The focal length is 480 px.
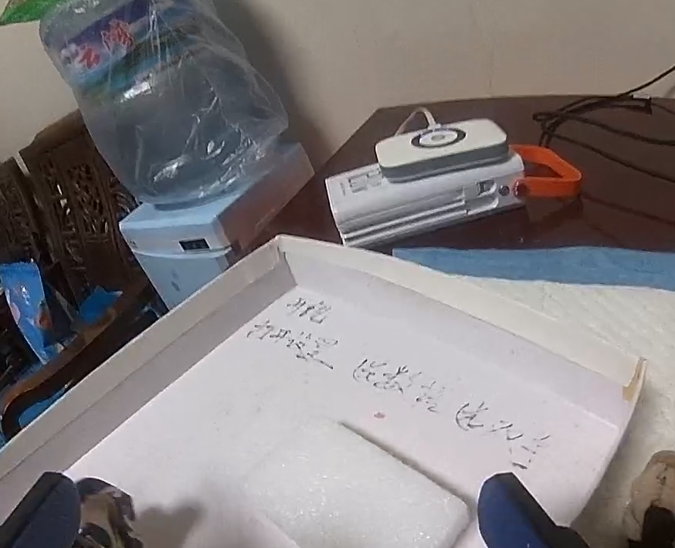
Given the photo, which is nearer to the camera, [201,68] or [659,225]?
[659,225]

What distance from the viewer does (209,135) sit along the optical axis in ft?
2.087

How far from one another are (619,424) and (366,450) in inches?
4.49

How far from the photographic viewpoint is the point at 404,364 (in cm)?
24.8

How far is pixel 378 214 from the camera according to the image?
0.338m

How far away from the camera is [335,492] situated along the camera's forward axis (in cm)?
17.9

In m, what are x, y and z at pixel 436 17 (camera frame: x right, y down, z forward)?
(0.146, -0.359, 0.586)

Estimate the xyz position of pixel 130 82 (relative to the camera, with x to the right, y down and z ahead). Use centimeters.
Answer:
(-27.3, -27.2, 57.3)

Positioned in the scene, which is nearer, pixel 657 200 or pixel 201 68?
pixel 657 200

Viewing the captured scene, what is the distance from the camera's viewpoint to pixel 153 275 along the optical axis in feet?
2.603

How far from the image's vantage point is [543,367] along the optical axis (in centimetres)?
20.2

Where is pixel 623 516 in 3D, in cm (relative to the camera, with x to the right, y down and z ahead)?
(11.4, 8.7, 14.1)

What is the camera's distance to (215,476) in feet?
0.718

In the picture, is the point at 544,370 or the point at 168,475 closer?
the point at 544,370

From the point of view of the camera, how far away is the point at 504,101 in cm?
57.2

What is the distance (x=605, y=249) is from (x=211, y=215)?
511 mm

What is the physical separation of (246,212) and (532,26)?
48.5 centimetres

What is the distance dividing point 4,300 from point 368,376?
128.5cm

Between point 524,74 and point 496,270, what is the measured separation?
42.7 cm

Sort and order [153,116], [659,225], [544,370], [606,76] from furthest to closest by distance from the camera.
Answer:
[153,116], [606,76], [659,225], [544,370]

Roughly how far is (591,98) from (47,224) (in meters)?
1.423

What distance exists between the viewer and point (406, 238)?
35.0 centimetres

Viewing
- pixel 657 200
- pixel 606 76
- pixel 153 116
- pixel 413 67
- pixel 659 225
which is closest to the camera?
pixel 659 225
